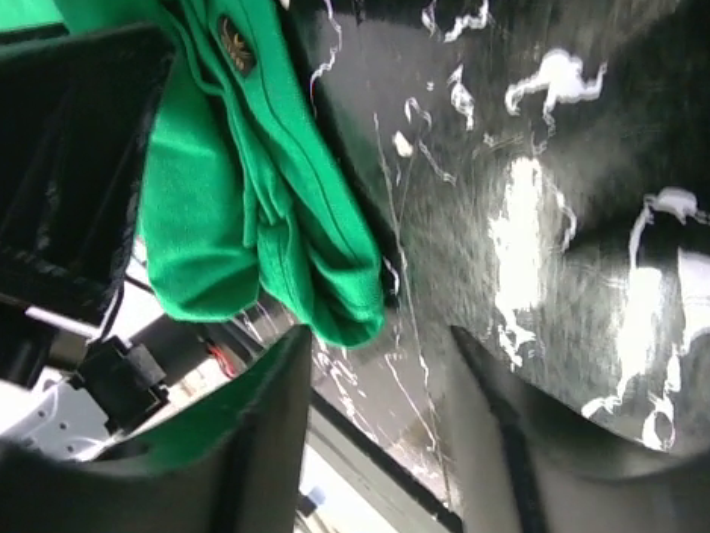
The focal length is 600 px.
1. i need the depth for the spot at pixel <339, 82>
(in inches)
Along the camera's viewing axis, the spot at pixel <339, 82> is 6.3 in out.
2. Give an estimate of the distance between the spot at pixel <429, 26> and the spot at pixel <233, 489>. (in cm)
The actual distance between the spot at pixel <429, 26> and the spot at pixel <233, 489> is close to 9.5 cm.
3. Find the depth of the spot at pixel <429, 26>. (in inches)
The distance between the lens and the spot at pixel <429, 26> is 4.7 in.
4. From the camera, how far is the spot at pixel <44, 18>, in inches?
The camera sees the spot at pixel <44, 18> at a depth of 9.3 in.
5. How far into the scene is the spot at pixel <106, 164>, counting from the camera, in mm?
In camera coordinates, the spot at pixel <106, 164> has a depth of 152 mm.
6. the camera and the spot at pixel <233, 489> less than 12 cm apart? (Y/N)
Y
